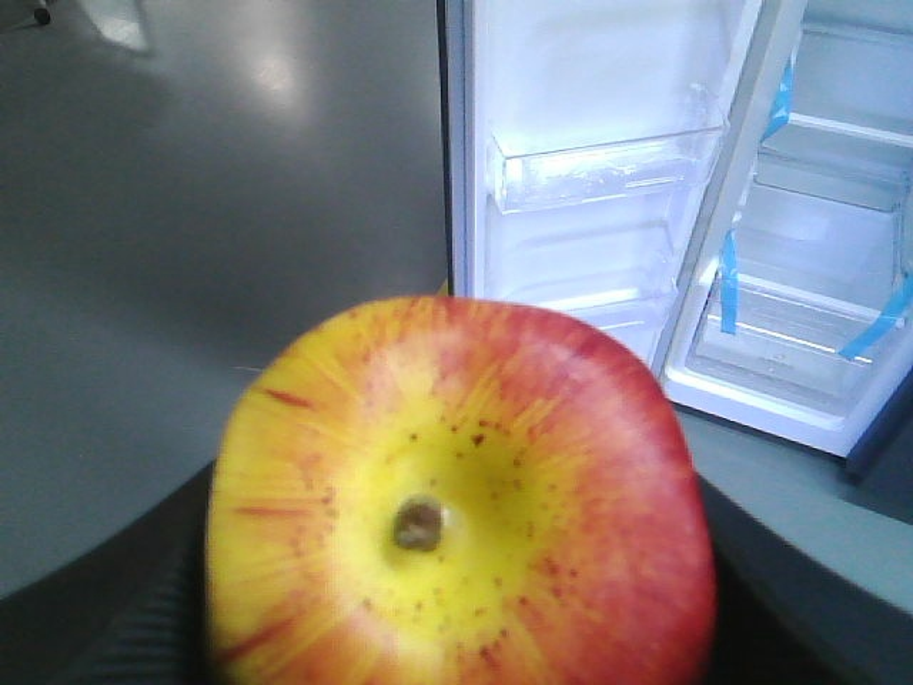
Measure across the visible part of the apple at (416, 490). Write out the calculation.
Actual span ≈ 6.0 cm
Endpoints: (213, 490), (698, 490)
Span in pixels = 698 - 213 = 485 px
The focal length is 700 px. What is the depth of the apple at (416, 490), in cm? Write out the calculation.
Distance = focal length × actual span / span in pixels = 700 × 6.0 / 485 = 8.7 cm
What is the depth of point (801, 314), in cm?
123.5
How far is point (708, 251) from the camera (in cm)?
113.2
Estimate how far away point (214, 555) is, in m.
0.082
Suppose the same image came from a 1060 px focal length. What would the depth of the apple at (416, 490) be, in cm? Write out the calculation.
Distance = focal length × actual span / span in pixels = 1060 × 6.0 / 485 = 13.1 cm
